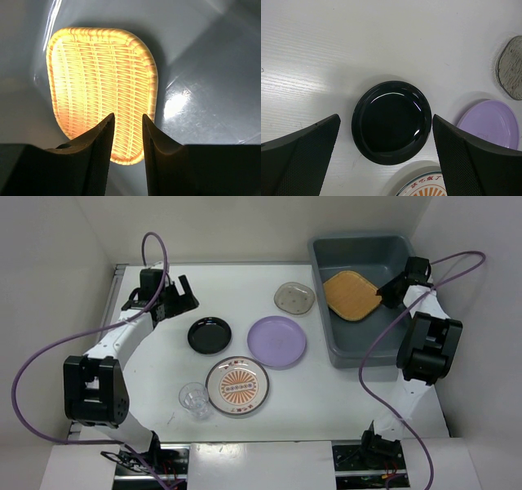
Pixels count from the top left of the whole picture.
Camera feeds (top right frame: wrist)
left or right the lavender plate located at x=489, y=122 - Right.
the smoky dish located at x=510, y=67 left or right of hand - Right.
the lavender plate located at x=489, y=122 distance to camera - 37.9 cm.
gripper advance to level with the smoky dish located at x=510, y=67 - 23.1 cm.
